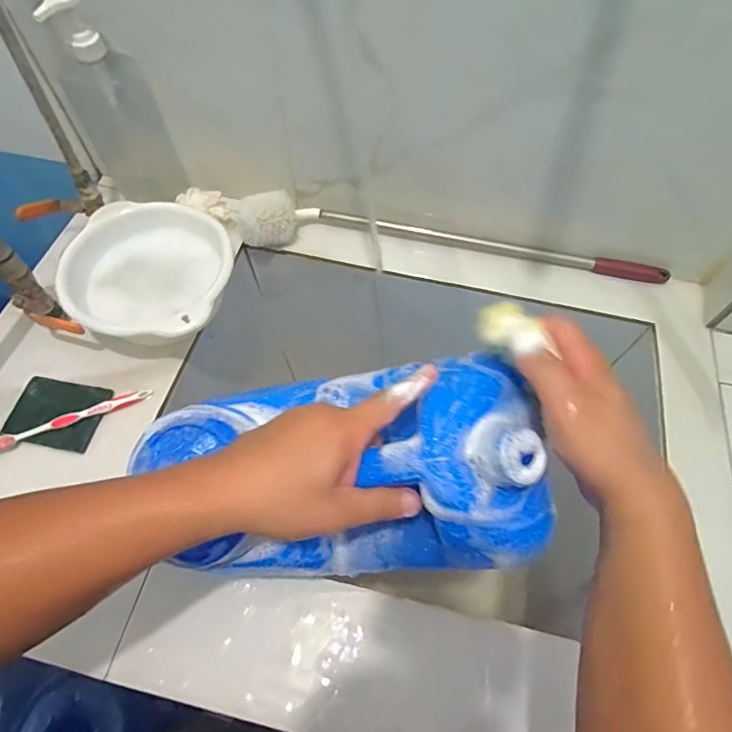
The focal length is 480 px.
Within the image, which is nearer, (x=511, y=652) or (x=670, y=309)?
(x=511, y=652)

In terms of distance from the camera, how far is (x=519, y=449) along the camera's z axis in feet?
0.996

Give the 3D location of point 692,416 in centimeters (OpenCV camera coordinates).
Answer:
(39.8, 6.2, 58.7)

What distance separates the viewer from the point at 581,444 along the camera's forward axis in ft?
0.989

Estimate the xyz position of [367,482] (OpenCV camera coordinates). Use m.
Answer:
(0.001, 0.079, 0.327)

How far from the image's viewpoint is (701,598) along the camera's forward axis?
0.267 metres

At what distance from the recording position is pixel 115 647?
0.457 m

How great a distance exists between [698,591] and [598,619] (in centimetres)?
5.7

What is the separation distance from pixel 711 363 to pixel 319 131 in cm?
59.1

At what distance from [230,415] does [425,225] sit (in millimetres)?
419

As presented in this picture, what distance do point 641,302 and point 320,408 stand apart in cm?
54.5

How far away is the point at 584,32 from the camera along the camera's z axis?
0.463 meters

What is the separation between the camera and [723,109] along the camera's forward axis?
0.528 metres

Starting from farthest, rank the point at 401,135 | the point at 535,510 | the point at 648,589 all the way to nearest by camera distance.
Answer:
1. the point at 401,135
2. the point at 535,510
3. the point at 648,589

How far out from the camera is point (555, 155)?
0.565 metres

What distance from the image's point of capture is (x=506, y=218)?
0.645 metres

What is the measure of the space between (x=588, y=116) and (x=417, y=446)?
440mm

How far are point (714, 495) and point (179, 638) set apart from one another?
56.8 cm

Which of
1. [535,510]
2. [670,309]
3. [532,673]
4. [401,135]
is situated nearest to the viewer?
[535,510]

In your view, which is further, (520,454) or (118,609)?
(118,609)

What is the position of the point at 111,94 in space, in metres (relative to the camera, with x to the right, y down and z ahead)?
(-0.320, -0.341, 0.606)

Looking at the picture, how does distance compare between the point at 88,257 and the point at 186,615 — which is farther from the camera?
the point at 88,257

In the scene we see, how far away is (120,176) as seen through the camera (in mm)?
721
